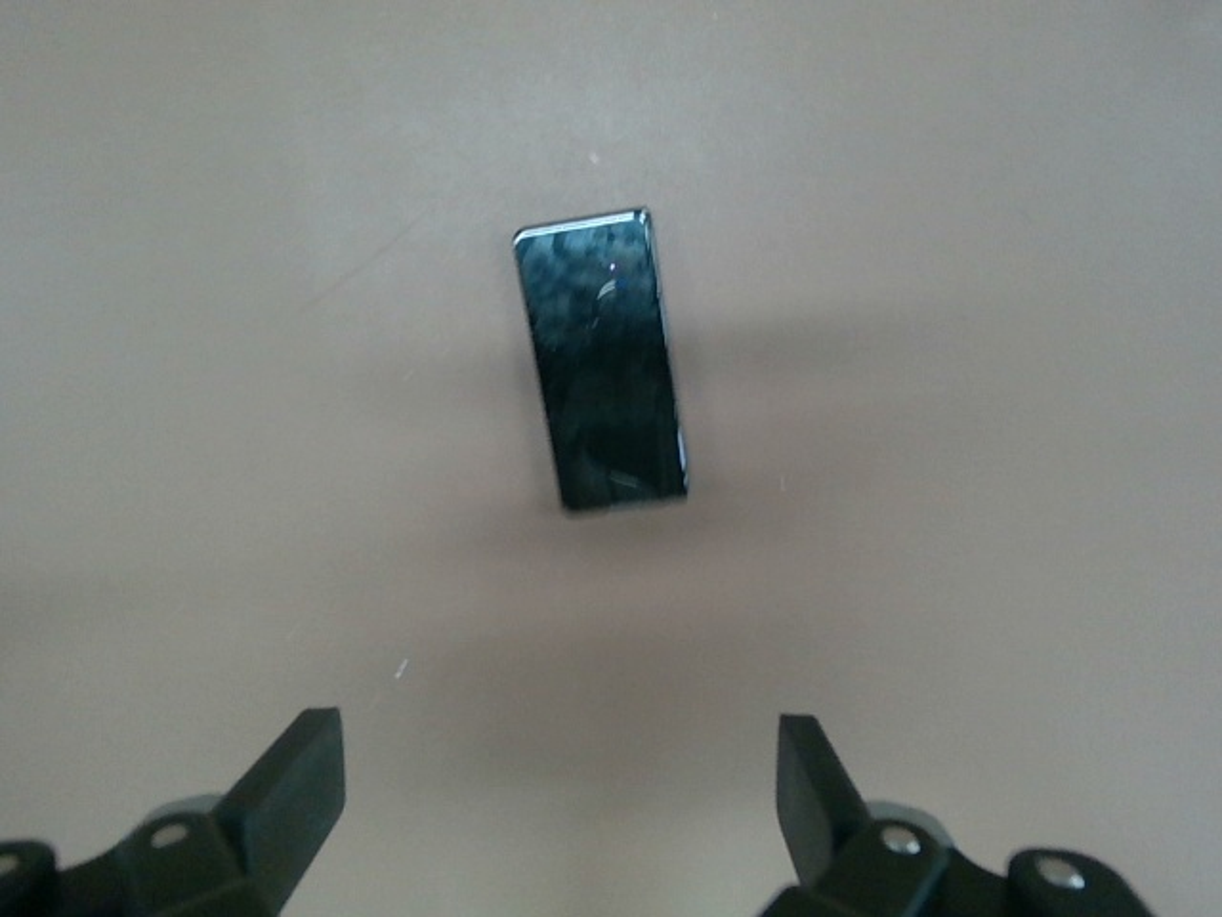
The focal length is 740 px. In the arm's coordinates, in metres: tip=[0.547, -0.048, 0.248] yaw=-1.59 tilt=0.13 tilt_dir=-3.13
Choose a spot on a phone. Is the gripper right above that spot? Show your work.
Phone: pixel (592, 291)
Going straight down, the gripper lands at: (589, 459)
Offset right in the image ≈ 0.003 m
Offset up in the image ≈ 0.091 m
Image right, in the arm's axes = (cos(yaw), sin(yaw)) = (cos(-1.59), sin(-1.59)) = (-0.019, -1.000)
Image up, in the arm's axes = (-sin(yaw), cos(yaw)) = (1.000, -0.019)
Move = offset right * image right + offset up * image up = 0.003 * (-0.019, -1.000) + 0.091 * (1.000, -0.019) = (0.091, -0.005) m
New position = tip + move = (0.547, -0.048) + (0.091, -0.005) = (0.638, -0.053) m
Length of the move = sqrt(0.091^2 + (-0.005)^2) = 0.091 m
Lined up (within 0.02 m)? 0.091 >= 0.02, so no
